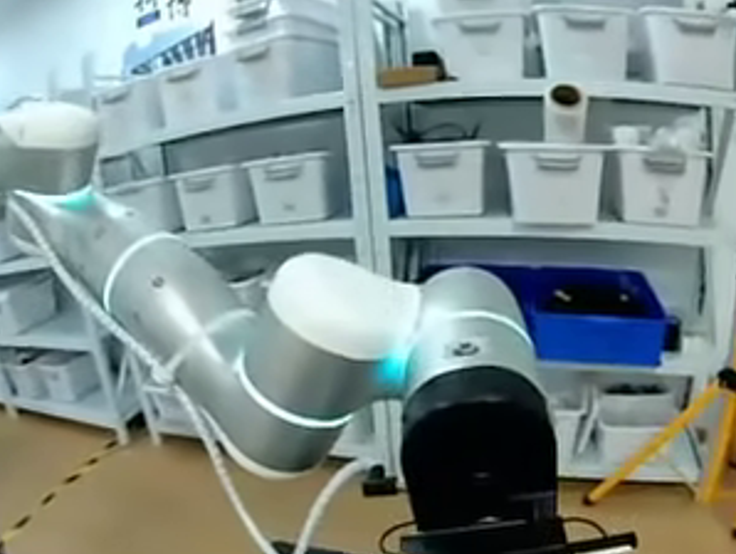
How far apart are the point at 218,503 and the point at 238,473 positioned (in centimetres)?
19.6

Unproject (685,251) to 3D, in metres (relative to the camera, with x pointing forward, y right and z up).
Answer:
(1.762, 1.220, 0.151)

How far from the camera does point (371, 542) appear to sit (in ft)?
4.96

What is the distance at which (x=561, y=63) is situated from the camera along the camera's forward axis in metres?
1.37

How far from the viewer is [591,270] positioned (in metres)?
1.89

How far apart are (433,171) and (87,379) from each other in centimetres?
220.2

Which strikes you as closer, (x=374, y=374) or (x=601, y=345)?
(x=374, y=374)

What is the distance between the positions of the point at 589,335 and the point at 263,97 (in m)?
1.28

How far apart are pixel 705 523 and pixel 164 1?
321.2cm

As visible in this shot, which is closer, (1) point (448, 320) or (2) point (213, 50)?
(1) point (448, 320)

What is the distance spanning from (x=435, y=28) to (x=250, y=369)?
1446mm

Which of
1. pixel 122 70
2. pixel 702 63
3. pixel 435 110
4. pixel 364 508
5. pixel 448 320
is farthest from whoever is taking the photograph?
pixel 122 70

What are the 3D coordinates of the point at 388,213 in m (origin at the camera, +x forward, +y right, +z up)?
(1.654, 0.065, 0.202)

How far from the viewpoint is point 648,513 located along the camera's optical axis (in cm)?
144.2

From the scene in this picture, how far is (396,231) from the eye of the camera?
162.0 cm

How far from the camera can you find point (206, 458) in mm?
2091

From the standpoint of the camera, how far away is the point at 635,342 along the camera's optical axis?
138.0 cm

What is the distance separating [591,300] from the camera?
1.71 metres

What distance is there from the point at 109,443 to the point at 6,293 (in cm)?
110.1

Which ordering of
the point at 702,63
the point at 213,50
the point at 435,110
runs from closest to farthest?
1. the point at 702,63
2. the point at 435,110
3. the point at 213,50

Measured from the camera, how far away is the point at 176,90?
1.77 meters

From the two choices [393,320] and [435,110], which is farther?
[435,110]

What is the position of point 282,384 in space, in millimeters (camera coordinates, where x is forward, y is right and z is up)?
(350, -59, -73)
